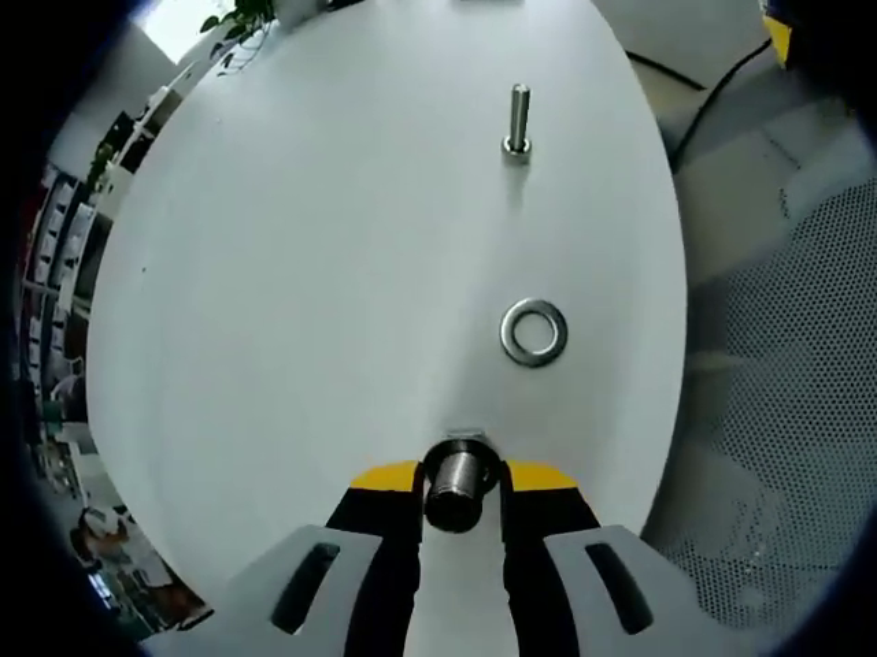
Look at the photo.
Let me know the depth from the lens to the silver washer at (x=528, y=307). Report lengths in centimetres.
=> about 15.9 cm
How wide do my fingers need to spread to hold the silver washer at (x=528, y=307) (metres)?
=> about 0.038 m
